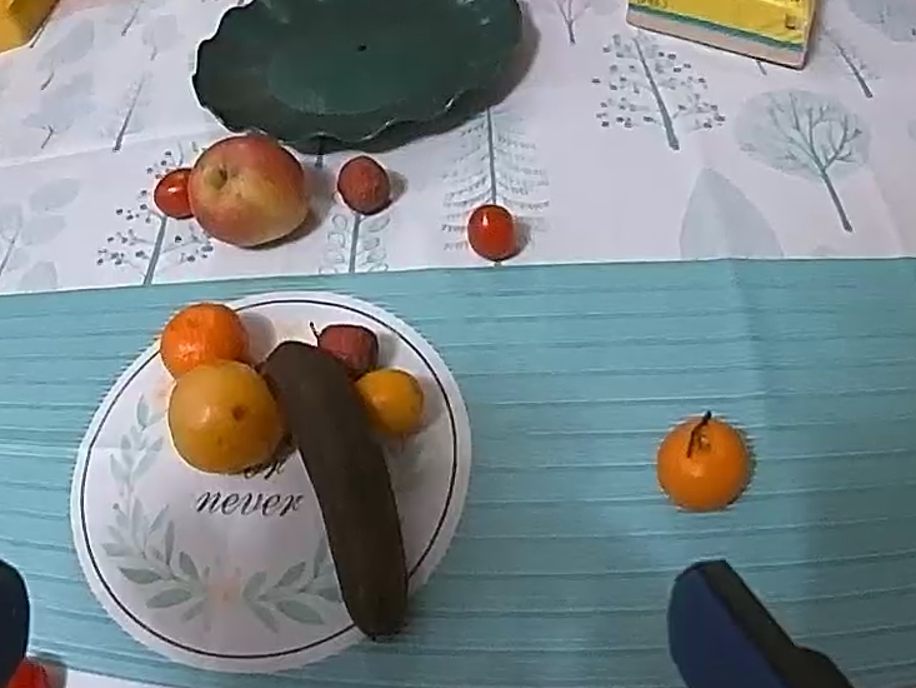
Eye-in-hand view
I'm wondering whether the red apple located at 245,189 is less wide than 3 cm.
No
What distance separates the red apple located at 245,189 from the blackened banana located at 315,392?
Close to 13.9 cm.
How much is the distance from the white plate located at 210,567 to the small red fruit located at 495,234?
roughly 22.2 cm
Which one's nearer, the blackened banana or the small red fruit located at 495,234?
Pretty sure it's the blackened banana.
